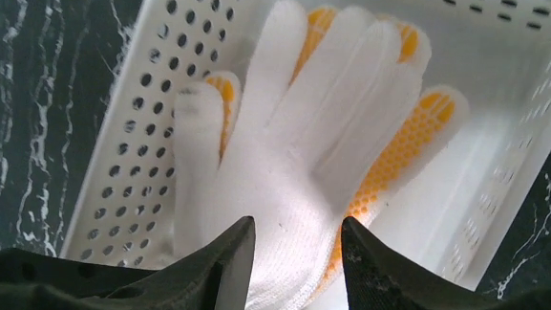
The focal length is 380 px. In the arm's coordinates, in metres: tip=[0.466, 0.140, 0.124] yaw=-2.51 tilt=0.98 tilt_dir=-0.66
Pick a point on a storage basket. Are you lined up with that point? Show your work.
Storage basket: pixel (512, 15)
Where the gripper would land if it went straight down: (329, 220)
Gap right in the image ≈ 0.087 m
Gap up in the image ≈ 0.102 m
Image right, in the arm's axes = (cos(yaw), sin(yaw)) = (cos(-2.51), sin(-2.51)) = (-0.807, -0.590)
Image up, in the arm's axes = (-sin(yaw), cos(yaw)) = (0.590, -0.807)
Move = gap right × image right + gap up × image up = 0.087 × (-0.807, -0.590) + 0.102 × (0.590, -0.807) = (-0.010, -0.134) m
Target = tip + move = (0.466, 0.140) + (-0.010, -0.134) = (0.456, 0.006) m
Distance to move = √((-0.010)² + (-0.134)²) = 0.134 m
Lined up (within 0.02 m)? 0.134 ≥ 0.02, so no
